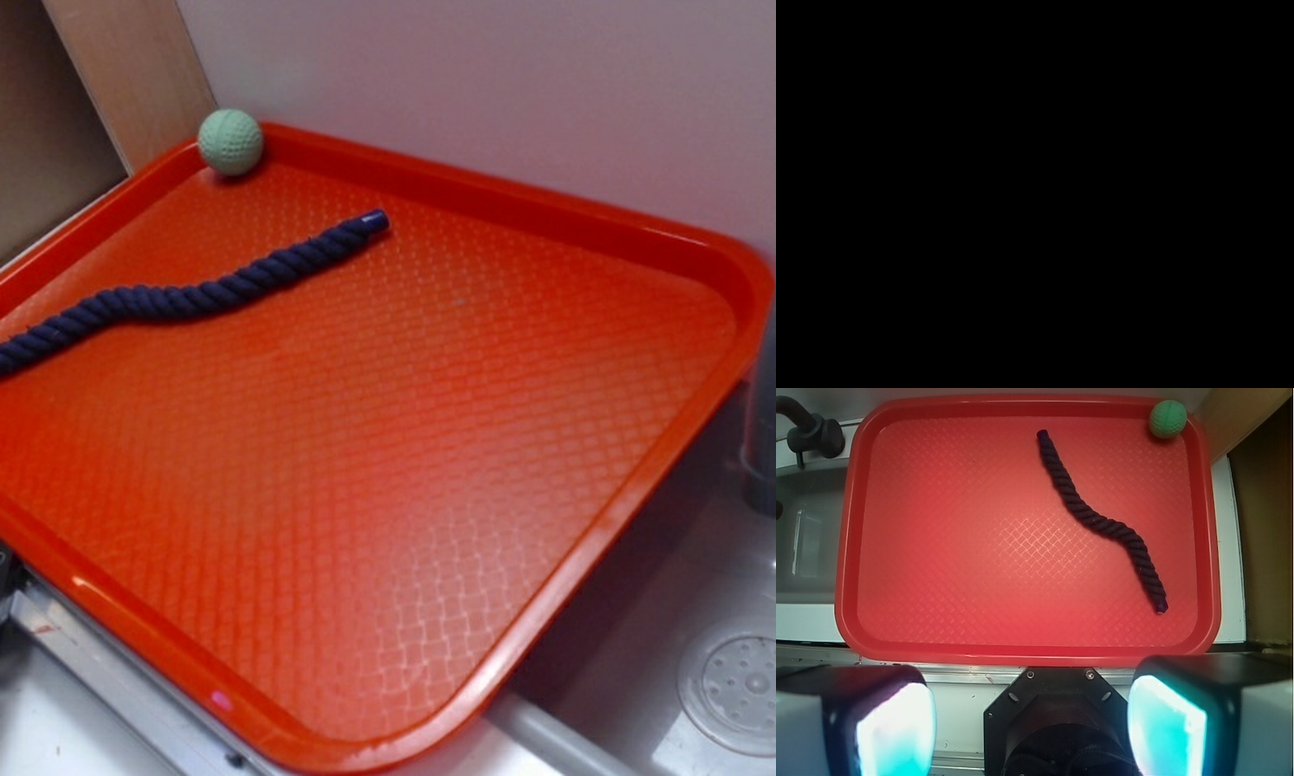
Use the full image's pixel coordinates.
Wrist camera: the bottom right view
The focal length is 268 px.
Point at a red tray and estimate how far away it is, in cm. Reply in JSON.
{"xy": [939, 639], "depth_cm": 28.8}
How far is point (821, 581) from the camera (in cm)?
30.4
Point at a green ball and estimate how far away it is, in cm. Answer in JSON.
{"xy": [1168, 419], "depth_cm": 27.2}
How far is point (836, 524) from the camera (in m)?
0.309
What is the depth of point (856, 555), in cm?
29.7
